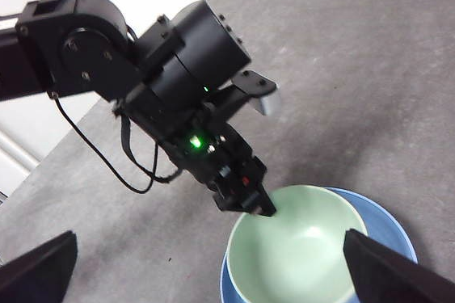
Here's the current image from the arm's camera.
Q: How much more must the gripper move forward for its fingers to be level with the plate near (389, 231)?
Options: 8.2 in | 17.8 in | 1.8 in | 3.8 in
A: 8.2 in
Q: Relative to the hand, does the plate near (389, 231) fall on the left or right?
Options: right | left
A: right
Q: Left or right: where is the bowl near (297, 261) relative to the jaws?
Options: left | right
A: right
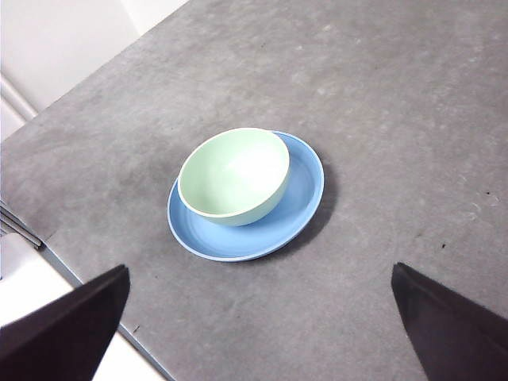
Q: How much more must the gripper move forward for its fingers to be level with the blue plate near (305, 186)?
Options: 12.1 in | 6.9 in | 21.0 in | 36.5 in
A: 12.1 in
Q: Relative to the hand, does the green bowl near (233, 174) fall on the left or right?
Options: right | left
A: left
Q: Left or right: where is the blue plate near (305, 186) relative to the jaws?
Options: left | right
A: right
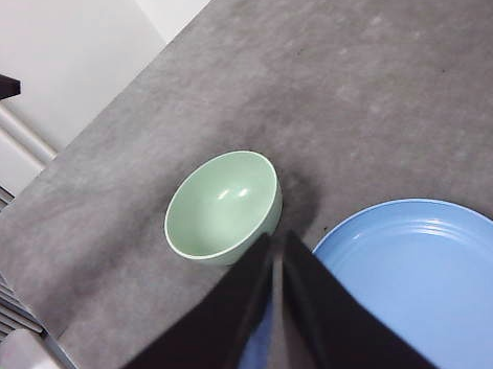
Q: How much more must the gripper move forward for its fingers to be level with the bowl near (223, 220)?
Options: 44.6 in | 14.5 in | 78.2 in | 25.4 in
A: 14.5 in
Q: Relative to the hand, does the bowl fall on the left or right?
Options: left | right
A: left
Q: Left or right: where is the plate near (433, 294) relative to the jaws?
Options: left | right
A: right
